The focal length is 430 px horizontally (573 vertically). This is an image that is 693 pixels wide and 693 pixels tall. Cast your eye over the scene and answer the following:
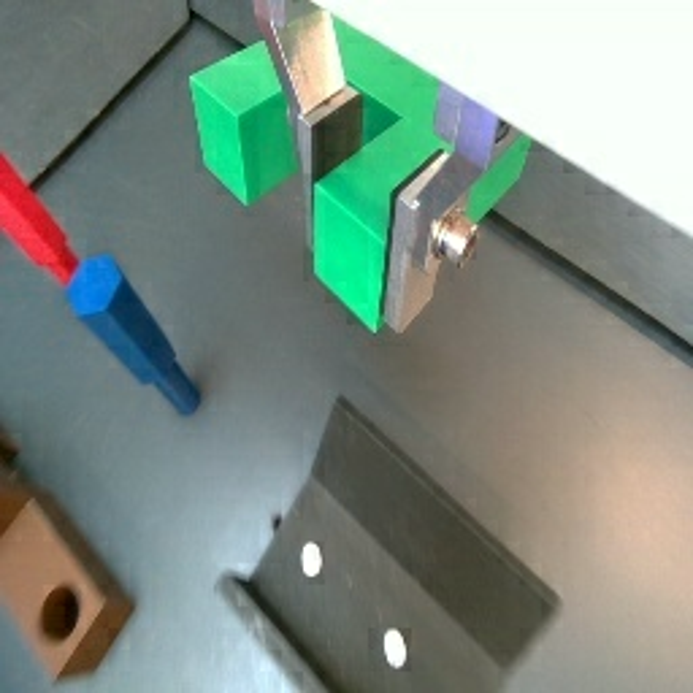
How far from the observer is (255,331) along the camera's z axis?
0.887 ft

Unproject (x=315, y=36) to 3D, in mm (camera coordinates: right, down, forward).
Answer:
(-7, -74, 132)

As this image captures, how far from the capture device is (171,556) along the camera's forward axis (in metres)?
0.228

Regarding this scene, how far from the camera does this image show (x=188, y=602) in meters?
0.220

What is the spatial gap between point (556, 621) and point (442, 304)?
0.144 meters

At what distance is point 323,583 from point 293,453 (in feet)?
0.184

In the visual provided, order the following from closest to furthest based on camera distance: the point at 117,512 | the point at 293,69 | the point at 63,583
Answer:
the point at 293,69
the point at 63,583
the point at 117,512

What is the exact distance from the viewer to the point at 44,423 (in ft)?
0.841

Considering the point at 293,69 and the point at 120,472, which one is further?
the point at 120,472

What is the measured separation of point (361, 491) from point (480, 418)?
80 mm

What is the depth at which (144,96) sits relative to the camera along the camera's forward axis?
1.139 feet

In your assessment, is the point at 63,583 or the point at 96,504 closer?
the point at 63,583

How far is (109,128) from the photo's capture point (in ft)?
1.105

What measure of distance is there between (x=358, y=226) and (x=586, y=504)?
0.592ft

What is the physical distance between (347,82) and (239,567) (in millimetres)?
187

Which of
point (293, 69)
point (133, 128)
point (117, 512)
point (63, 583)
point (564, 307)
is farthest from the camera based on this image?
point (133, 128)

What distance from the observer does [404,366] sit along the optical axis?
0.844 ft

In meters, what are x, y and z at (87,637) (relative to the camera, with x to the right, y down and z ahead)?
(-0.116, 0.100, 0.194)

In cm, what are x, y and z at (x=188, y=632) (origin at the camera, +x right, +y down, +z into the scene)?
(-7.7, 10.9, 21.6)

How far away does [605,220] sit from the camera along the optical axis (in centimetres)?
25.5

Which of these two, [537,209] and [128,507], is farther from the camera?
[537,209]

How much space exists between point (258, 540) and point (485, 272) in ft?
0.614

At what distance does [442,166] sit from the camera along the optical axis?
10.7 centimetres
